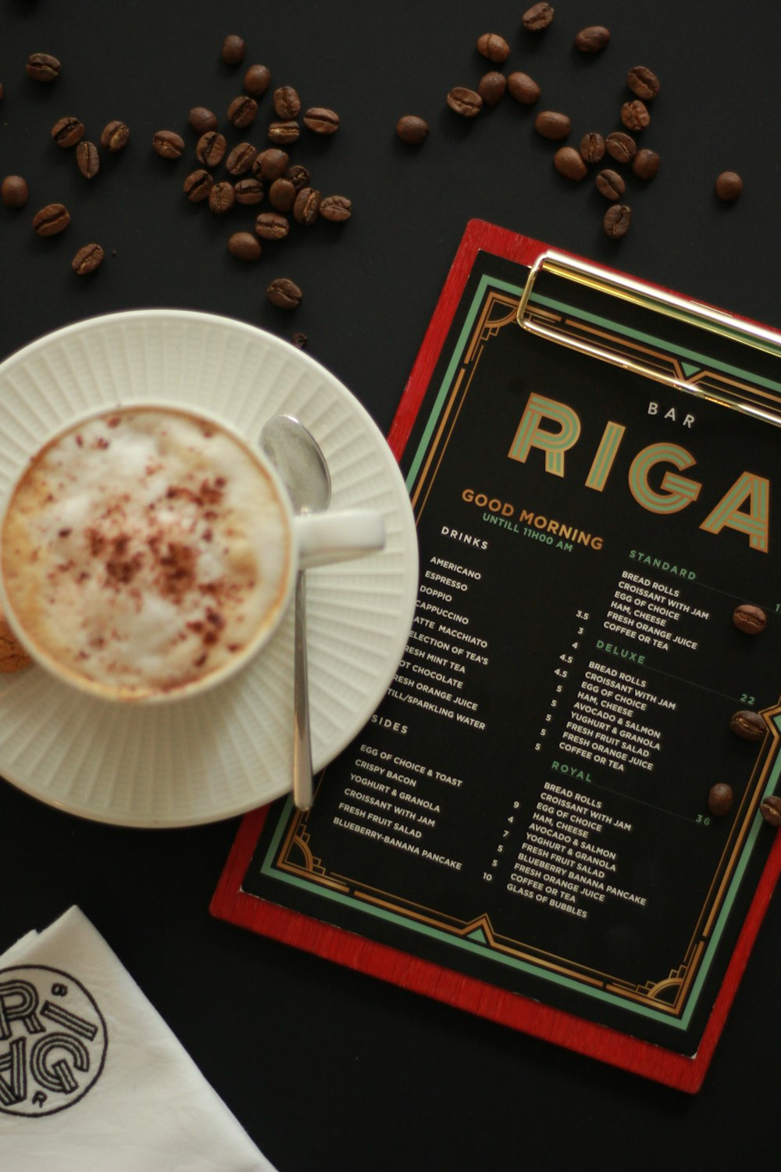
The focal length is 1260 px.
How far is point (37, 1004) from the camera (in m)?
0.481
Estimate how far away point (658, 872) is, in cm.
48.9
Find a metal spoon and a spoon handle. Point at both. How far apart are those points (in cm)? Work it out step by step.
Metal spoon: at (306, 499), depth ≈ 43.4 cm
Spoon handle: at (300, 705), depth ≈ 41.6 cm
Difference in the image plane ≈ 6.9 cm
Depth difference = 43.4 - 41.6 = 1.8 cm
Distance = √(difference in the image plane² + depth difference²) = √(6.9² + 1.8²) = 7.1 cm
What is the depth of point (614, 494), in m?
0.488
